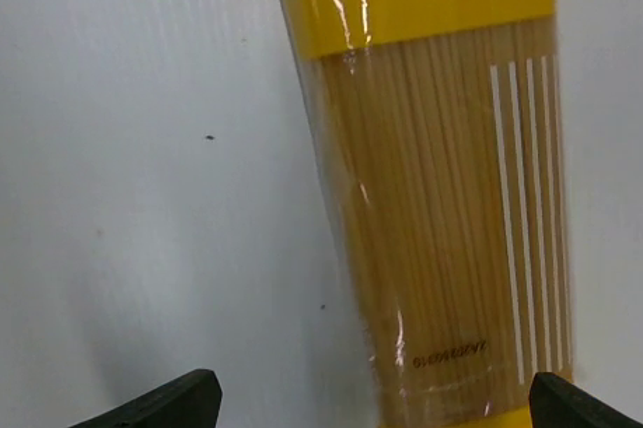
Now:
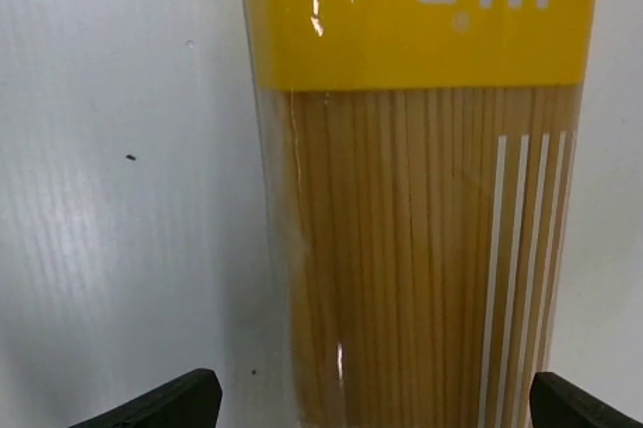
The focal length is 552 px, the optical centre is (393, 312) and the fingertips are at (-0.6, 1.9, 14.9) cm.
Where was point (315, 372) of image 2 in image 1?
[373, 292]
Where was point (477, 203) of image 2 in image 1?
[482, 125]
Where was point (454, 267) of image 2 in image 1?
[471, 179]
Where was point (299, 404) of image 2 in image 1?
[362, 319]
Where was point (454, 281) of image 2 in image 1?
[473, 191]
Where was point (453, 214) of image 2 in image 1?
[463, 136]
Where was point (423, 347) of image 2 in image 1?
[457, 253]
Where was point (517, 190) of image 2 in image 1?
[513, 111]
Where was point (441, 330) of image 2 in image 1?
[470, 236]
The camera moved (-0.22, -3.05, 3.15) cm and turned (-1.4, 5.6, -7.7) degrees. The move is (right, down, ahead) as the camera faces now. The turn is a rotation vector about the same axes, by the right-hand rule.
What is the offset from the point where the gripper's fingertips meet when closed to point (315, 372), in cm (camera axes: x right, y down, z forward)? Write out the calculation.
Same point in image 1: (373, 292)
Lens distortion: small
Without the rotation = (373, 292) rotated by (1.4, -5.6, 7.7) degrees = (323, 272)
Shift in y = 272 - 372 = -100 px
Pixels from centre = 272 - 312 = -40 px
Depth = (focal length · move down - pixels from centre · move ahead) / shift = (552 · (-3.05) - (-40) · 3.15) / (-100) = (-1683.6 - (-126)) / (-100) = -1557.6 / (-100) = 15.6 cm
Right of the camera = (x - centre x) · depth / focal length = (315 - 393) · 15.6 / 552 = -2.2 cm
Down from the camera = (y - centre y) · depth / focal length = (372 - 312) · 15.6 / 552 = 1.7 cm
From the fingertips = (right, down, depth) - fingertips = (-2.2, 1.7, 15.6) - (-0.6, 1.9, 14.9) = (-1.6, -0.2, 0.7) cm
Between the fingers? maybe
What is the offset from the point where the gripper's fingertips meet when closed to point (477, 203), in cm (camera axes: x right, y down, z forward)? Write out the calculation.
Same point in image 1: (482, 125)
Lens distortion: small
Without the rotation = (482, 125) rotated by (1.4, -5.6, 7.7) degrees = (453, 122)
Shift in y = 122 - 203 = -81 px
Pixels from centre = 122 - 312 = -190 px
Depth = (focal length · move down - pixels from centre · move ahead) / shift = (552 · (-3.05) - (-190) · 3.15) / (-81) = (-1683.6 - (-598.5)) / (-81) = -1085.1 / (-81) = 13.4 cm
Right of the camera = (x - centre x) · depth / focal length = (477 - 393) · 13.4 / 552 = 2.0 cm
Down from the camera = (y - centre y) · depth / focal length = (203 - 312) · 13.4 / 552 = -2.6 cm
From the fingertips = (right, down, depth) - fingertips = (2.0, -2.6, 13.4) - (-0.6, 1.9, 14.9) = (2.6, -4.5, -1.5) cm
Between the fingers? no
